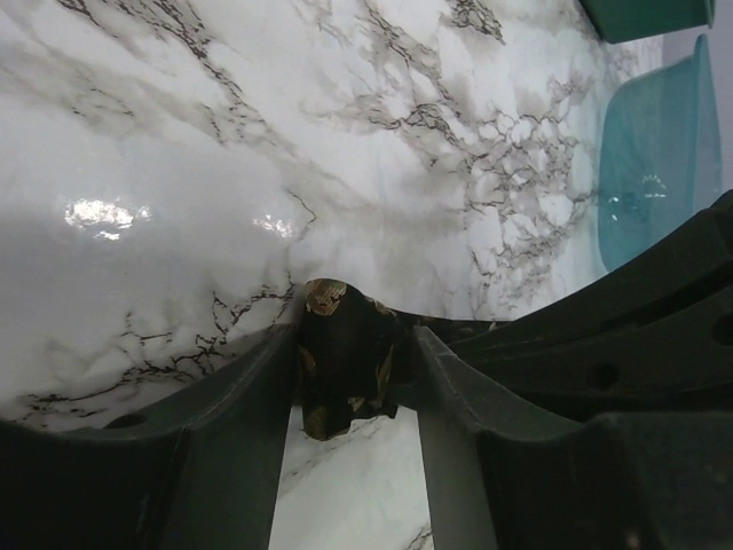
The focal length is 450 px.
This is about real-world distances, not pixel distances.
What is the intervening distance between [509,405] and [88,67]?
0.395 ft

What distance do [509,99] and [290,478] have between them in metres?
0.248

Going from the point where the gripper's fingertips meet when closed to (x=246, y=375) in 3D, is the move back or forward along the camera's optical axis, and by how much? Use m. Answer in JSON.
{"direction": "back", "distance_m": 0.049}

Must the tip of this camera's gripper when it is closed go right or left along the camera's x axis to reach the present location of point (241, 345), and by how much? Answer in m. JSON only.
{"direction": "left", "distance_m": 0.034}

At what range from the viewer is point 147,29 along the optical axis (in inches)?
4.54

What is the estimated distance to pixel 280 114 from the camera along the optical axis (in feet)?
0.485

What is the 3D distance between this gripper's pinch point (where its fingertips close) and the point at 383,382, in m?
0.021

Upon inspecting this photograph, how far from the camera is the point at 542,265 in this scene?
0.330 metres

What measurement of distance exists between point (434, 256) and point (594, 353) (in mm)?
103

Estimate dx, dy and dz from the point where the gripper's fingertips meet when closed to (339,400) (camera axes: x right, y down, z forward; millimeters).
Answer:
(-3, 19, -6)

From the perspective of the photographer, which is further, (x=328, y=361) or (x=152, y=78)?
(x=328, y=361)

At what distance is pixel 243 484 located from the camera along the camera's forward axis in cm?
8.7

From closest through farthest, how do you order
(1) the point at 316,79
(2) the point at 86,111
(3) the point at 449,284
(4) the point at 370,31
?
1. (2) the point at 86,111
2. (1) the point at 316,79
3. (4) the point at 370,31
4. (3) the point at 449,284

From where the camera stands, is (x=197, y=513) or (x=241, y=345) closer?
(x=197, y=513)

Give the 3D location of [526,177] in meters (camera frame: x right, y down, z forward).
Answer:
(0.106, -0.070, 0.302)

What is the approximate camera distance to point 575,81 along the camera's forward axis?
0.373m

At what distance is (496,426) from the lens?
69 millimetres

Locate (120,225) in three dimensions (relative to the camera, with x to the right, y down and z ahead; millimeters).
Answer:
(-63, -14, 113)

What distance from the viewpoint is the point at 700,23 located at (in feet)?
1.233

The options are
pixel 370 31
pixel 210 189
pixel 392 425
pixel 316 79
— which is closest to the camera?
pixel 210 189

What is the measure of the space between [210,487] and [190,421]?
1.1cm

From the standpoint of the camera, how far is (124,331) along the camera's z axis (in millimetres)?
114

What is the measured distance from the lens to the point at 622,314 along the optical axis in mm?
129

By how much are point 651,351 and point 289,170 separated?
4.77 inches

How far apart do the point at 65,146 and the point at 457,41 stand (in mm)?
195

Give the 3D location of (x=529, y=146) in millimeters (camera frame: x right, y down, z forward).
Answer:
(109, -92, 305)

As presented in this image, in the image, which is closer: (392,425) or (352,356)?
(352,356)
